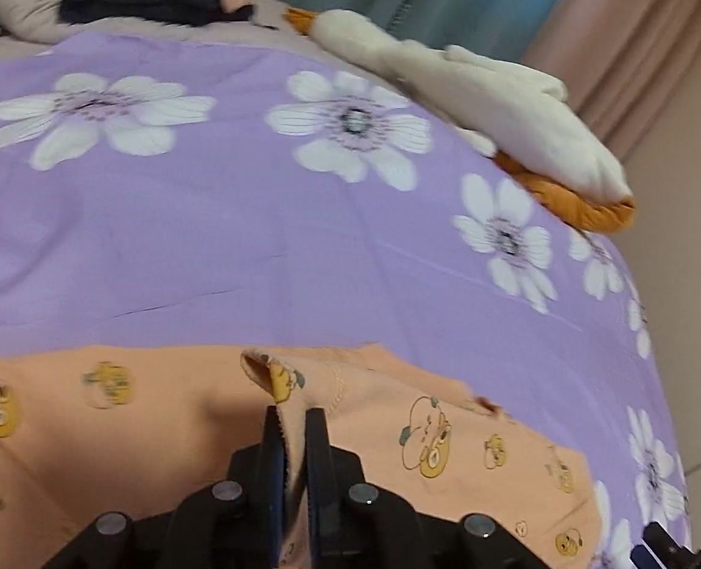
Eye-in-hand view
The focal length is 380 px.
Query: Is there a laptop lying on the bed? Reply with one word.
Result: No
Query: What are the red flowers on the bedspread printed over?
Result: The flowers are white, not red, and they are printed on a purple background.
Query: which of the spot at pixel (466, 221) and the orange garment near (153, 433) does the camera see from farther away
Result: the spot at pixel (466, 221)
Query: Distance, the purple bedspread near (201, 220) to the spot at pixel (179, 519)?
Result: 0.240 m
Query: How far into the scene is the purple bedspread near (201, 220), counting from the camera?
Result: 0.263 m
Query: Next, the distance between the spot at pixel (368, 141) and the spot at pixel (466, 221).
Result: 0.175 m
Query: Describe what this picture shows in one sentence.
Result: A black gripper pinches a fold of a peach garment with a cartoon print, which is spread on a purple floral bedspread with a white plush item near the far edge.
